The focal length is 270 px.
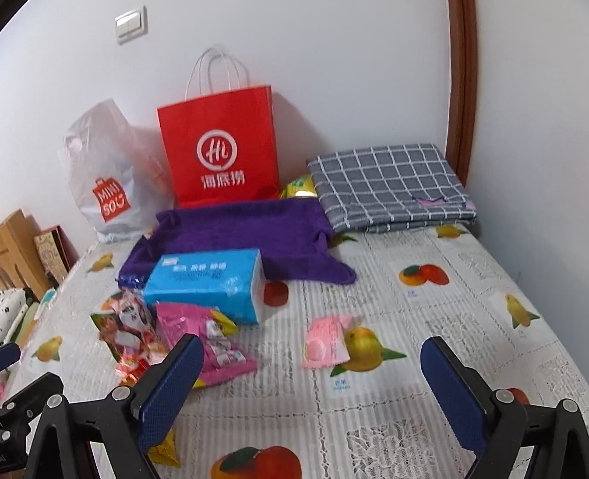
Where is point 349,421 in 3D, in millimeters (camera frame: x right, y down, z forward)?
(49, 169, 206)

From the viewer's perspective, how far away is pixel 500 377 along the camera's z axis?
20.5 cm

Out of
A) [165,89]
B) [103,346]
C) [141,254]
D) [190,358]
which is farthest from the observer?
[165,89]

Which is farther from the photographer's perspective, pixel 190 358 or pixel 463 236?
pixel 463 236

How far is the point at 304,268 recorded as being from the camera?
0.381 m

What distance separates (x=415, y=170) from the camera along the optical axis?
0.572 metres

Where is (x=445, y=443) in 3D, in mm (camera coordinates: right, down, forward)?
(137, 185, 165)

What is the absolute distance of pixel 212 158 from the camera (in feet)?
1.686

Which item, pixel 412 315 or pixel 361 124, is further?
pixel 361 124

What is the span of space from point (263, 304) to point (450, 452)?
288 millimetres

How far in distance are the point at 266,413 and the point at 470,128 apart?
28.70 inches

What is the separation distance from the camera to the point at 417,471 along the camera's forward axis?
0.492ft

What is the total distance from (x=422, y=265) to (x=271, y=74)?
504 millimetres

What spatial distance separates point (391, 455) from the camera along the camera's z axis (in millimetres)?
170

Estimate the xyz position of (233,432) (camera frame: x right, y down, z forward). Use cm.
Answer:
(-6.2, 18.0, 20.4)

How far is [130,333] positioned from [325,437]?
0.228 meters

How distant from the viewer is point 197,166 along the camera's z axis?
20.53 inches

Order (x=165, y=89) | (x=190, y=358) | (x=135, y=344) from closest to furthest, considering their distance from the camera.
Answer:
(x=190, y=358) → (x=135, y=344) → (x=165, y=89)

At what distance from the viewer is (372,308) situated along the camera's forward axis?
1.076 ft

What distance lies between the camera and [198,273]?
327mm

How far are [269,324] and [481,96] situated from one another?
68.1 centimetres

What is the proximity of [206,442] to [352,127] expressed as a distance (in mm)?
653
